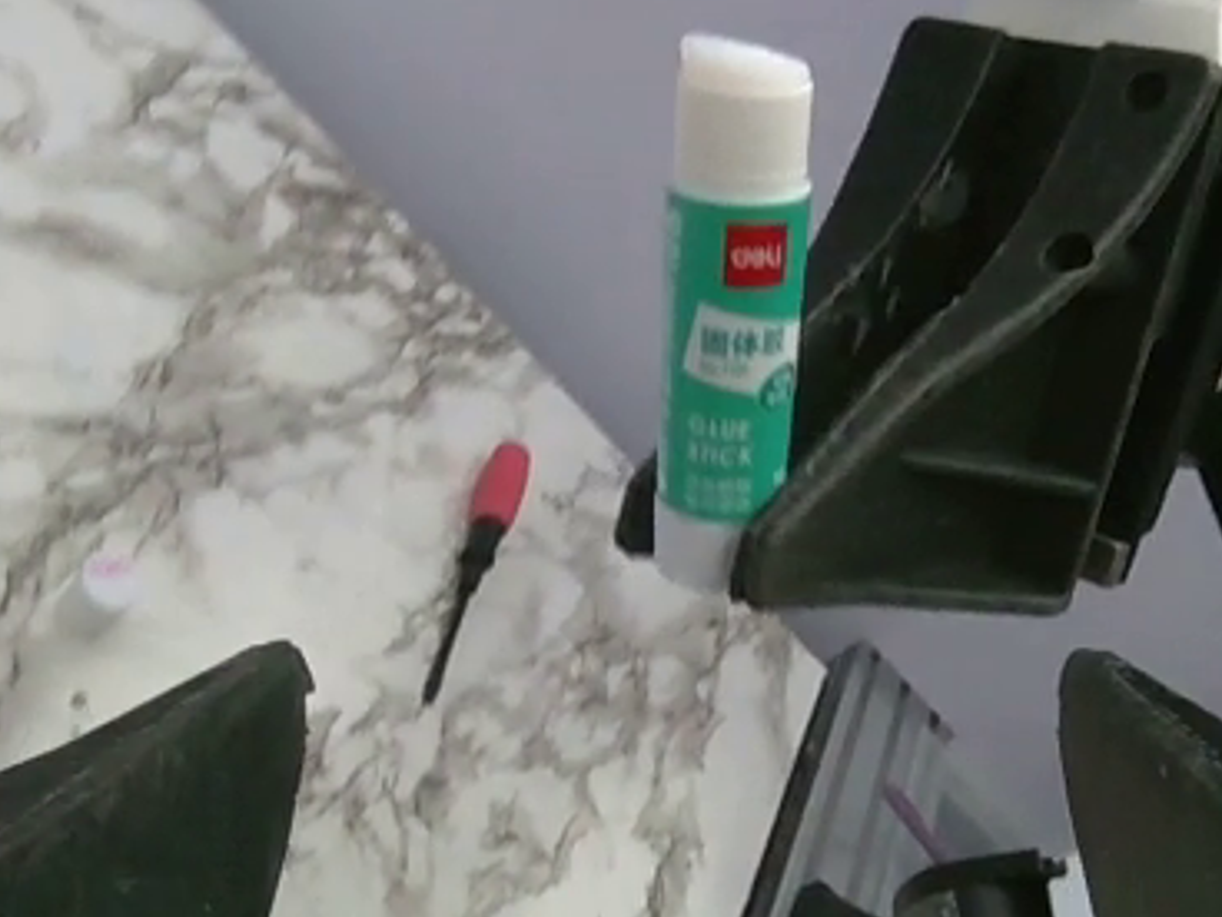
### Using depth, how far is the red-handled screwdriver at (503, 483) from the white cap at (745, 98)?
19.5 inches

### What does the white cap at (745, 98) measure across?
0.7 inches

### The red-handled screwdriver and the white cap at (745, 98): which one is nearer to the camera?
The white cap

